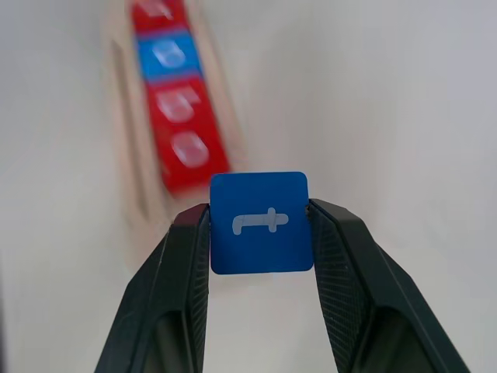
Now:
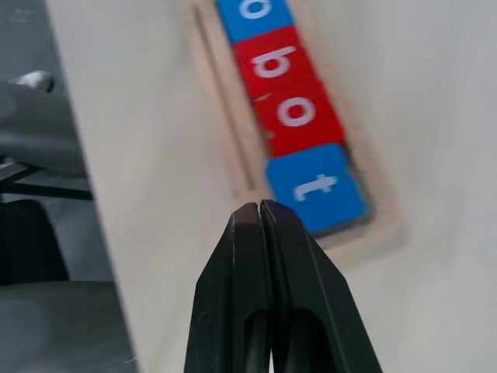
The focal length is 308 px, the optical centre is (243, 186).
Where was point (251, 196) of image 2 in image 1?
[150, 226]
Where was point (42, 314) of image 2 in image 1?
out of view
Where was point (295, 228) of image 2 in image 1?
on the gripper
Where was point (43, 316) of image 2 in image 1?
out of view
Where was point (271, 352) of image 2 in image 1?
on the gripper
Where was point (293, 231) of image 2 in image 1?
on the gripper
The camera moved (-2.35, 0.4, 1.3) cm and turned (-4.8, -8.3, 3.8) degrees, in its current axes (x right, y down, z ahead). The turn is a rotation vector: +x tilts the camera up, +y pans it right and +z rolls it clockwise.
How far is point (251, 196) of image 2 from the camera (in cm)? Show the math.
In image 1: (150, 226)
Lens distortion: small
Corrected for the turn = (150, 226) rotated by (4.8, 8.3, -3.8) degrees = (199, 203)
Disparity in x = 199 - 251 = -52 px
Pixels from centre = 199 - 243 = -44 px
Depth = (focal length * move right - pixels from centre * move ahead) / disparity = (308 * (-2.35) - (-44) * 1.3) / (-52) = (-723.8 - (-57.2)) / (-52) = -666.6 / (-52) = 12.8 cm
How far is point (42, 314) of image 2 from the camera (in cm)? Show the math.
In image 1: out of view, so can't triangulate
Depth ~ 28.4 cm
